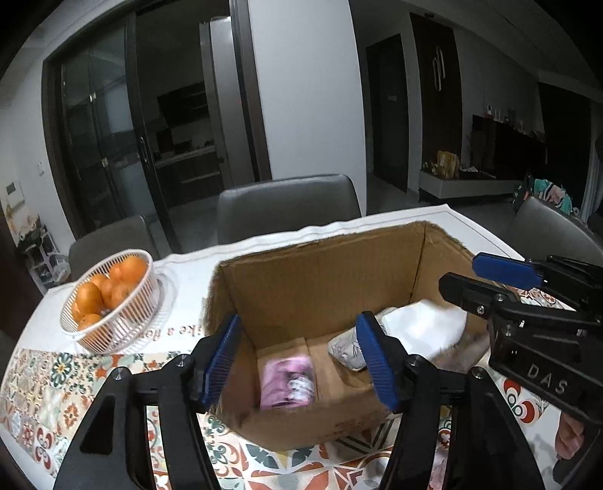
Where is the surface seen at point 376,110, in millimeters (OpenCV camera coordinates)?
(1128, -2122, 2745)

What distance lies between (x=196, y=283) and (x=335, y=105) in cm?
120.1

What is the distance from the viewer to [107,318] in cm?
25.8

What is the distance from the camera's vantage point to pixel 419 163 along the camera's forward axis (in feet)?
7.26

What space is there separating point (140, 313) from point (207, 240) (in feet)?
5.96

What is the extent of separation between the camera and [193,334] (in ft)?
1.07

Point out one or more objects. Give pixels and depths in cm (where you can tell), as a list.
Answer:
- pink tissue pack (286,383)
- open cardboard box (320,271): 23.7 cm

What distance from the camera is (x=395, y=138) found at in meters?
2.55

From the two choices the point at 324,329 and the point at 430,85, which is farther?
the point at 430,85

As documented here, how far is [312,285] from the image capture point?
0.801 feet

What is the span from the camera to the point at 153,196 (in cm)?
125.9

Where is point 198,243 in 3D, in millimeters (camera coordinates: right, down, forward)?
(-927, -118, 2006)

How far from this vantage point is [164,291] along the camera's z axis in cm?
42.3

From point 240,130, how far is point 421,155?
196.7cm

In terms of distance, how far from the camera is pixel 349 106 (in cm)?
111.1

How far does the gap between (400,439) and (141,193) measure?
5.520ft

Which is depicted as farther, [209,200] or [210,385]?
[209,200]

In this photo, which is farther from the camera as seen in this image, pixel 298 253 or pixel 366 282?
pixel 366 282
